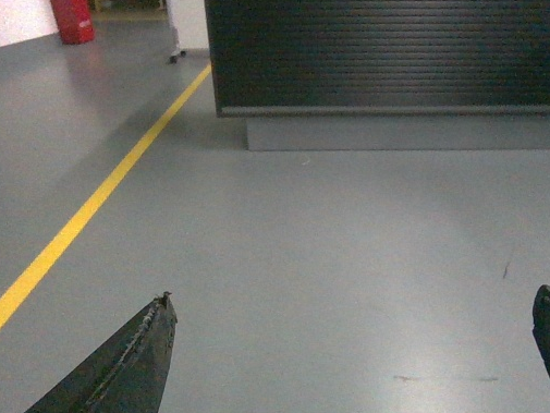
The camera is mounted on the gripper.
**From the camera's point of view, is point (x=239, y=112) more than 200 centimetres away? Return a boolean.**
false

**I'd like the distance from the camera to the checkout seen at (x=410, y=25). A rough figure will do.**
134 centimetres

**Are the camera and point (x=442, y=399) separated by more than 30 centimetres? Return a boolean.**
true

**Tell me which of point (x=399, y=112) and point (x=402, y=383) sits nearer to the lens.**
point (x=402, y=383)

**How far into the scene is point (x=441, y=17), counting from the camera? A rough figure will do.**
133 centimetres

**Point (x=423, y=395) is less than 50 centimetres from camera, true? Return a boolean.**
false

